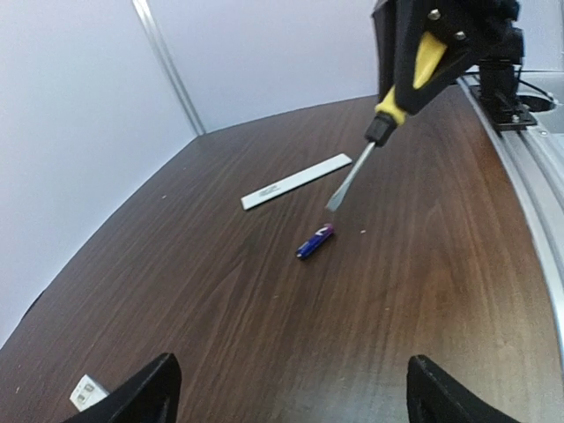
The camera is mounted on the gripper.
Operator: Depth difference? pixel column 116, row 189 vs. pixel column 528, row 209. Tell me briefly.
Robot: Approximately 39.6 centimetres.
Operator: Range to pixel column 390, row 180? Tell me briefly.
Robot: Roughly 31.8 centimetres from the viewpoint.
Operator: Pixel column 256, row 186 vs pixel column 456, row 194: is the first one nearer the camera?
Robot: Nope.
Operator: Pixel column 496, row 325 is how far from the camera? Tell me briefly.
Robot: 15.1 centimetres from the camera.
Operator: Estimate the camera's range to pixel column 471, row 333. Tell me briefly.
Robot: Looks like 15.6 centimetres.
